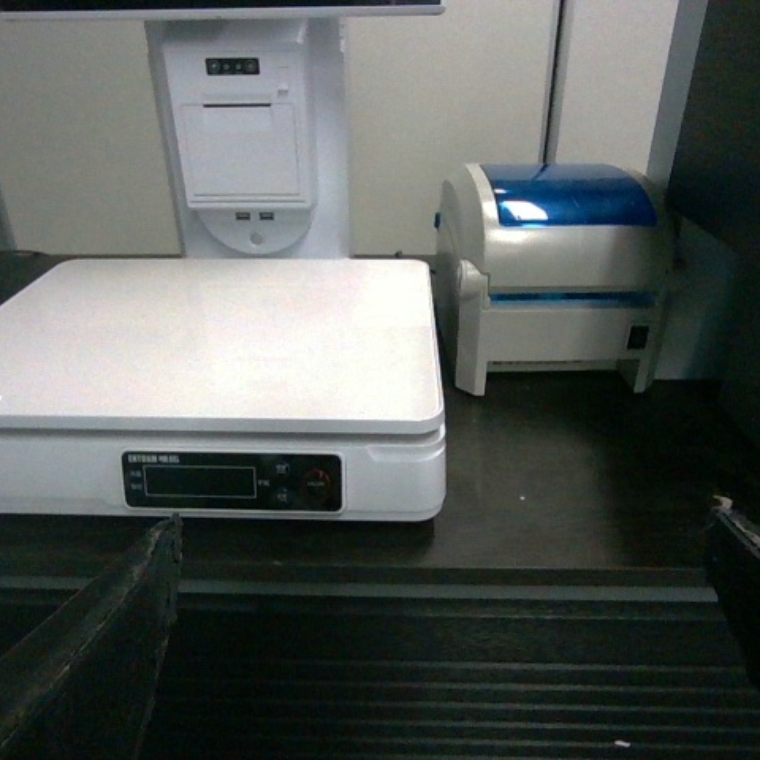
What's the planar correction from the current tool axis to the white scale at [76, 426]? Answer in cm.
left by 18.6cm; down by 13.2cm
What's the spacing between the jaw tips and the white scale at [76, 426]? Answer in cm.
32.7cm
